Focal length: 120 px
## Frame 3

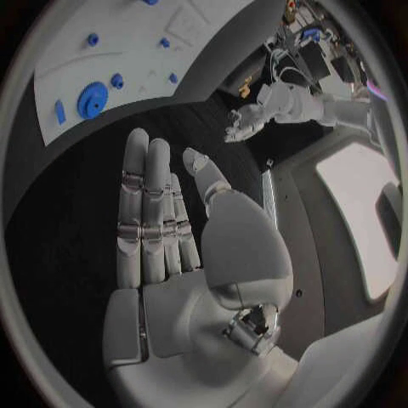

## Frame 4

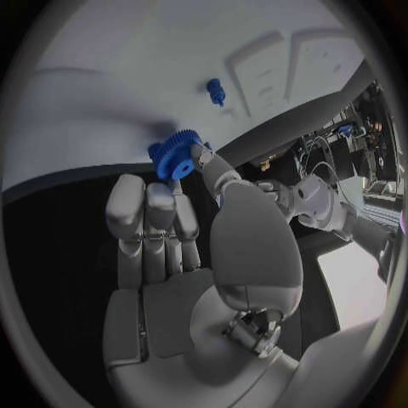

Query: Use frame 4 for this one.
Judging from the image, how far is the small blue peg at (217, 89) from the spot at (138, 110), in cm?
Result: Around 7.1 cm, point to point.
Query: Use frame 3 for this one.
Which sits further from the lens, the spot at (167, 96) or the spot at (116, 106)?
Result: The spot at (167, 96) is the more distant one.
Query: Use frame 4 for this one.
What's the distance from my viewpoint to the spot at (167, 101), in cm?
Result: That's 8.7 cm.
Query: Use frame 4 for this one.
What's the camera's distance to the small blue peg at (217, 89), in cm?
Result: Roughly 8.1 cm from the viewpoint.
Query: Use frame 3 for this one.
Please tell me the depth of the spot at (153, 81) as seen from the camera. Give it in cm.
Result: It's 21.3 cm away.
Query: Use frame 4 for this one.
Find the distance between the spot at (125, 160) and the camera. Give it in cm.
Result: Looks like 13.7 cm.
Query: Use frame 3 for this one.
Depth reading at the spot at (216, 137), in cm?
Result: Estimated at 149.4 cm.
